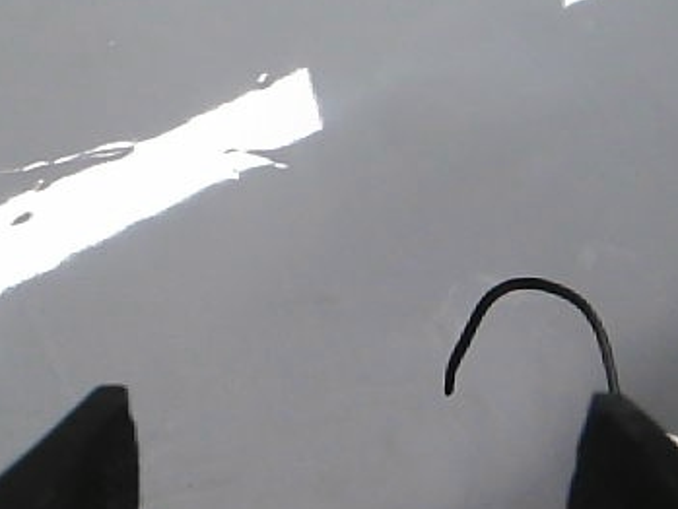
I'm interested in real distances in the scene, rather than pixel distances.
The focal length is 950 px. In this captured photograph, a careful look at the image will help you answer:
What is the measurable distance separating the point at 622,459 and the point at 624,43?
234 millimetres

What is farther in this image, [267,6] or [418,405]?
[267,6]

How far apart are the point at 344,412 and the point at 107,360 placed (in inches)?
2.24

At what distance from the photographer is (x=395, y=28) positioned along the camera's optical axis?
0.939 feet

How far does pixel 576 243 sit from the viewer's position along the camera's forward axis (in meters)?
0.268

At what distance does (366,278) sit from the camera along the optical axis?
248mm

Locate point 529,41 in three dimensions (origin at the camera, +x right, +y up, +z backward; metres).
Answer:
(0.060, 0.067, -0.297)

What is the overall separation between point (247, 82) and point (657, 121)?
0.420 feet

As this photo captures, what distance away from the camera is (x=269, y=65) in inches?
10.61

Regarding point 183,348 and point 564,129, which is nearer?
point 183,348

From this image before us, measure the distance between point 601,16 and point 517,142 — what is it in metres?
0.065

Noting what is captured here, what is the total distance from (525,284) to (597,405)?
0.146 meters

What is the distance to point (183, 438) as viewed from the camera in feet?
0.726

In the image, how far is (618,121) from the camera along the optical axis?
291 mm

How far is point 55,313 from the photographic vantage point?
8.90 inches

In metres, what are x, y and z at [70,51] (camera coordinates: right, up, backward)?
(-0.072, 0.055, -0.256)

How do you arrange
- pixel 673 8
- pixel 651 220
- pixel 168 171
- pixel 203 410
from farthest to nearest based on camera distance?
pixel 673 8 > pixel 651 220 > pixel 168 171 > pixel 203 410

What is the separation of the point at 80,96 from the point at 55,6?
0.030 m

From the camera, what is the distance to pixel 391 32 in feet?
0.935

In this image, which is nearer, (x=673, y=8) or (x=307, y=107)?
(x=307, y=107)

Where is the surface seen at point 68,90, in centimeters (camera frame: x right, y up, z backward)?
(-7.1, 4.3, -25.1)

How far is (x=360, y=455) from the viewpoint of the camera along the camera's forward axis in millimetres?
229

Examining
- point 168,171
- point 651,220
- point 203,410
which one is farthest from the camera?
point 651,220
